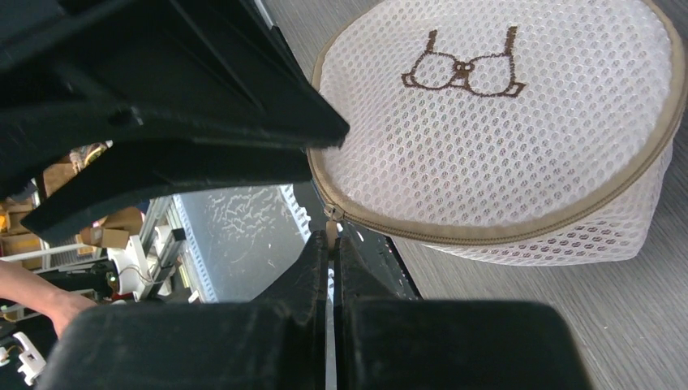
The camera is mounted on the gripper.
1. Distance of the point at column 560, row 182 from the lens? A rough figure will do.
Around 5 inches.
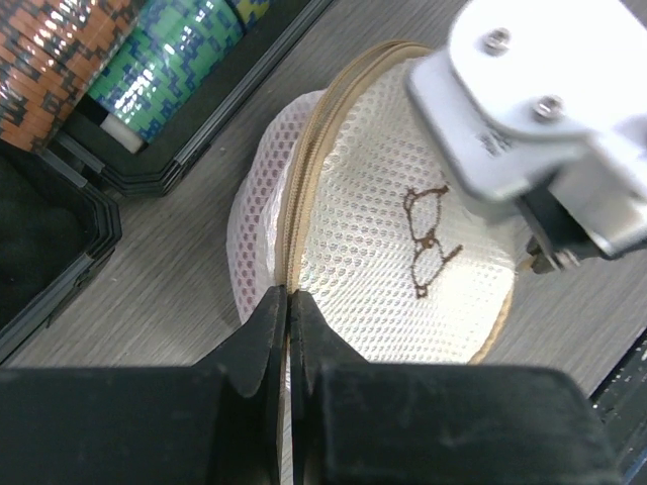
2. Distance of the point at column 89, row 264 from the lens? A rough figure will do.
Around 7 inches.
